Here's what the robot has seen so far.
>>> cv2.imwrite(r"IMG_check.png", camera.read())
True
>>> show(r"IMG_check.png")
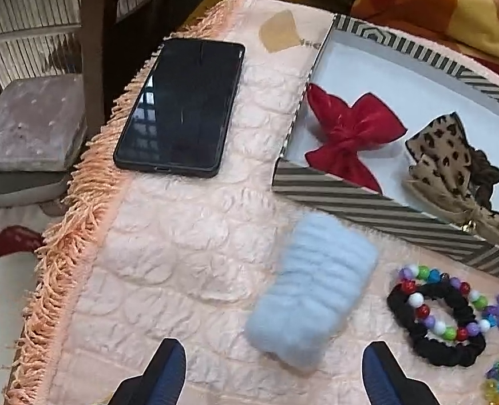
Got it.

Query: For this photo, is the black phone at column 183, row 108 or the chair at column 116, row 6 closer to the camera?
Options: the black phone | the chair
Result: the black phone
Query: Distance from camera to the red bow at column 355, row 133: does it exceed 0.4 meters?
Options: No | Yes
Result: No
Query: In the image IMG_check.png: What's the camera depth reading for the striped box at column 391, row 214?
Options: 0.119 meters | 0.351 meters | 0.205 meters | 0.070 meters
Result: 0.205 meters
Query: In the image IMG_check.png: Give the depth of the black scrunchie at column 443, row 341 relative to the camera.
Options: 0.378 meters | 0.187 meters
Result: 0.187 meters
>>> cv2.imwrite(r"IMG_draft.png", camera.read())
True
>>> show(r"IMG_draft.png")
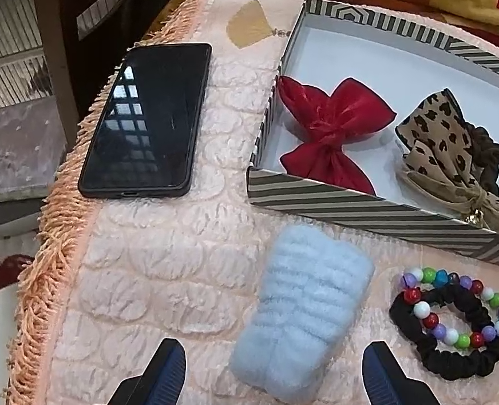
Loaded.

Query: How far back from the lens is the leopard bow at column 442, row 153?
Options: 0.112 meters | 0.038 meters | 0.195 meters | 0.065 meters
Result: 0.195 meters
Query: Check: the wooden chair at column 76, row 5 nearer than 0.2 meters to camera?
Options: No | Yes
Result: No
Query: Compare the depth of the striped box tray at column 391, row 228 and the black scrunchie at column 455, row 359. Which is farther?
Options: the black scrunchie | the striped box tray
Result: the striped box tray
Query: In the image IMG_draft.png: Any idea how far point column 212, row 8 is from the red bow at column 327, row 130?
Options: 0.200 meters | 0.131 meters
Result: 0.200 meters
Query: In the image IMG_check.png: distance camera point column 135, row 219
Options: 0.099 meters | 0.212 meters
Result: 0.212 meters
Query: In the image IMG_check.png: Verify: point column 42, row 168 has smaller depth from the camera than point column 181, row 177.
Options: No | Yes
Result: No
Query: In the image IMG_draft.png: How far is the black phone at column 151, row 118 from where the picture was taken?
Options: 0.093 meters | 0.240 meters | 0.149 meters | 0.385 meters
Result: 0.240 meters
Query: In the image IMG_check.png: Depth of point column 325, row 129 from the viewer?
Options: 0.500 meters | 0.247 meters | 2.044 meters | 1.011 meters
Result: 0.247 meters
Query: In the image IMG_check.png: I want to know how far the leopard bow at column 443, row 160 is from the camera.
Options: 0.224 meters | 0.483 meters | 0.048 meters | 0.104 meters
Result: 0.224 meters
